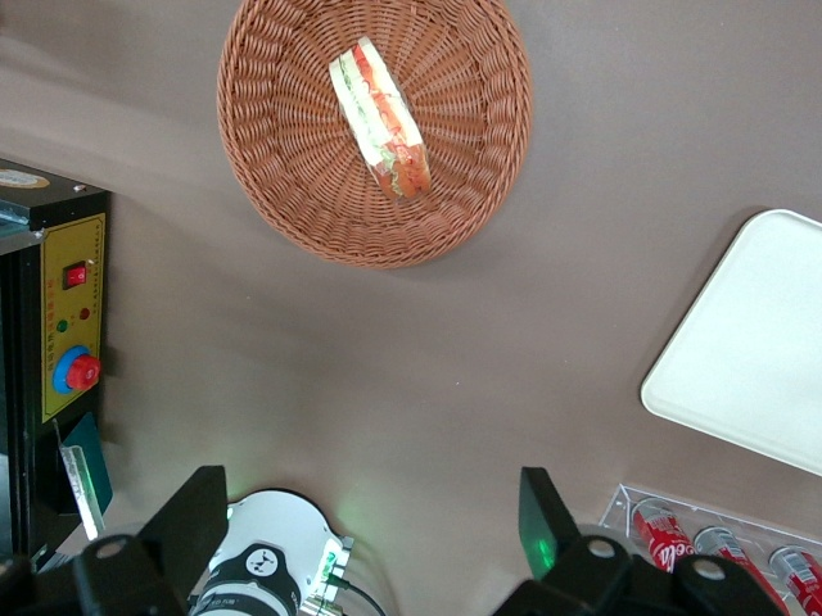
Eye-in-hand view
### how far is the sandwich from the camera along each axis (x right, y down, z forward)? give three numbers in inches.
(-1.1, -6.4, 16.1)

